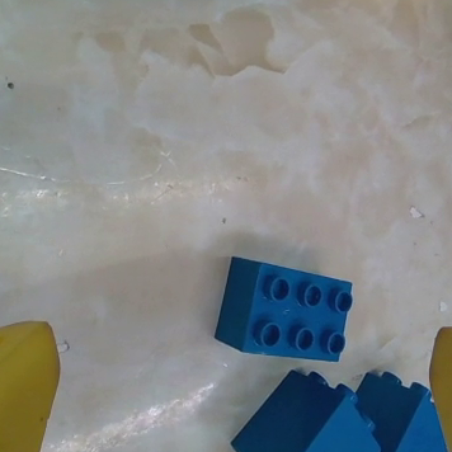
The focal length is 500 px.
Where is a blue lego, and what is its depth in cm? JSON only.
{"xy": [278, 310], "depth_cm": 18.2}
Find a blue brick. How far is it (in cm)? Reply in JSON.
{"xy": [403, 412], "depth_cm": 20.7}
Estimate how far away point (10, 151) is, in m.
0.152
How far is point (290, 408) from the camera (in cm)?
19.0
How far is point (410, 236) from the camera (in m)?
0.252
